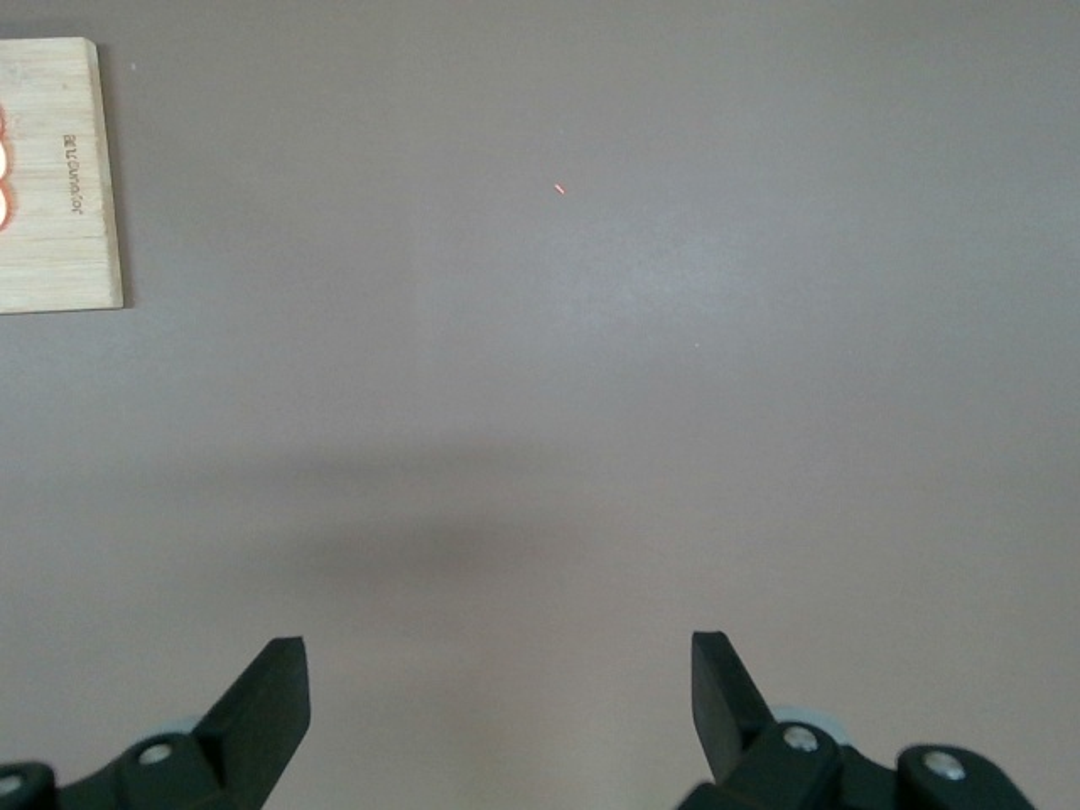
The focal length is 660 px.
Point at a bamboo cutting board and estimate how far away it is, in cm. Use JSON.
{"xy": [58, 220], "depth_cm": 58.4}
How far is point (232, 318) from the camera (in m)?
0.616
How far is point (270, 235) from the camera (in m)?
0.609
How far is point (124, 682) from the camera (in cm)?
64.9
